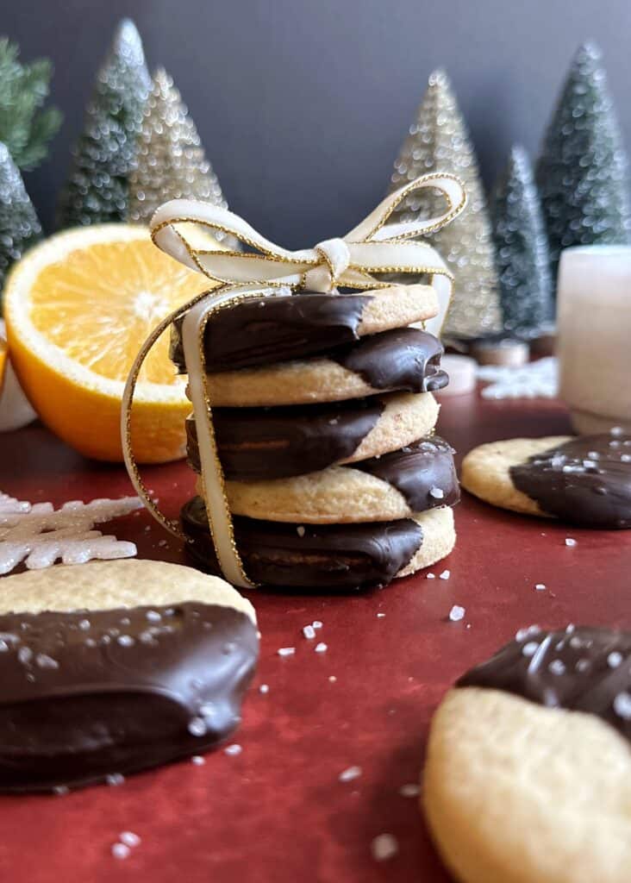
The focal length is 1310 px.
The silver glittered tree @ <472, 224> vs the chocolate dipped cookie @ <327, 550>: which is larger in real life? the silver glittered tree
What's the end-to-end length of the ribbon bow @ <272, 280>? 11 centimeters
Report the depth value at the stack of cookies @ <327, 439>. 30 centimeters
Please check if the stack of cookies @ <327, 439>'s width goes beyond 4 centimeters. yes
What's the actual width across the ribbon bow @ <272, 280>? 7 centimeters
